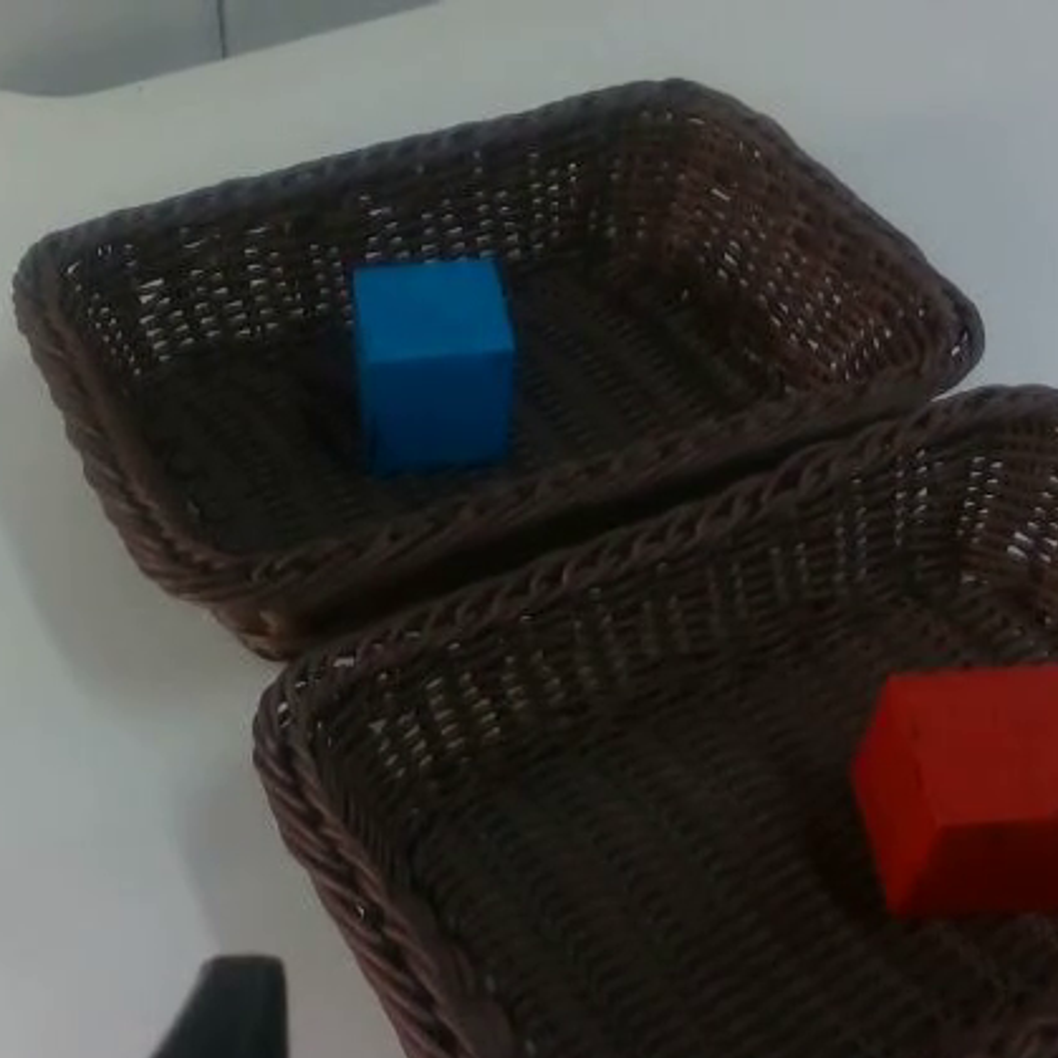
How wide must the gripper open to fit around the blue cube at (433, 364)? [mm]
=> Probably around 51 mm.
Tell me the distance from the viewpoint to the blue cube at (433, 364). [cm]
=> The blue cube at (433, 364) sits about 50.5 cm away.
